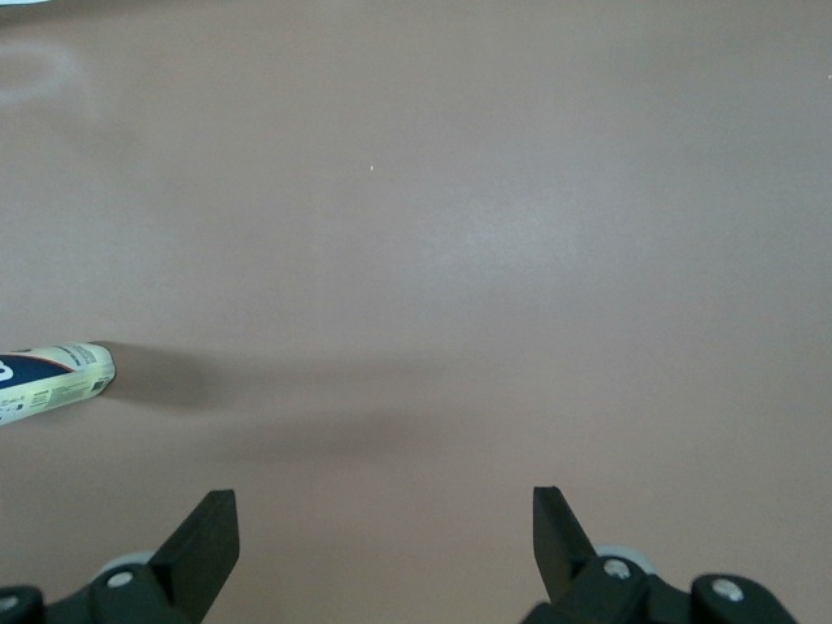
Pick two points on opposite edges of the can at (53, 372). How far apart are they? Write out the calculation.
True span ≈ 6.8 cm
Opposite edges: (50, 347), (59, 406)
Apparent span = √((59 - 50)² + (406 - 347)²) = 60 px
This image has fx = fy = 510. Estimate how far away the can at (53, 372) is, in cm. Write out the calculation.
Distance = focal length · true span / apparent span = 510 · 6.8 / 60 = 57.8 cm
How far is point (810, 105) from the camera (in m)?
0.612
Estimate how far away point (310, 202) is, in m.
0.640
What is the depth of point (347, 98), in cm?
63.1
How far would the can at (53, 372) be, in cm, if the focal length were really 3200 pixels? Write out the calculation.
Distance = focal length · true span / apparent span = 3200 · 6.8 / 60 = 362.7 cm
